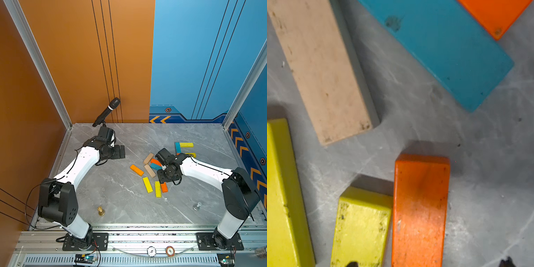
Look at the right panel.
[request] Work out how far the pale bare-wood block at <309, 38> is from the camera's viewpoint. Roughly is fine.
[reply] about 0.12 m
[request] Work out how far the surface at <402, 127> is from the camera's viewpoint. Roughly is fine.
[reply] about 0.13 m
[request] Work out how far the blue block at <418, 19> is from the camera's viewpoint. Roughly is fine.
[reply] about 0.11 m
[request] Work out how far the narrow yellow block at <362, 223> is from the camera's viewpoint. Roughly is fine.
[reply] about 0.13 m
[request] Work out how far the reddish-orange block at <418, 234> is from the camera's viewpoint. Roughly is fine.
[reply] about 0.13 m
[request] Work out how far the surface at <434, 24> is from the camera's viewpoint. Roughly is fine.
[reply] about 0.11 m
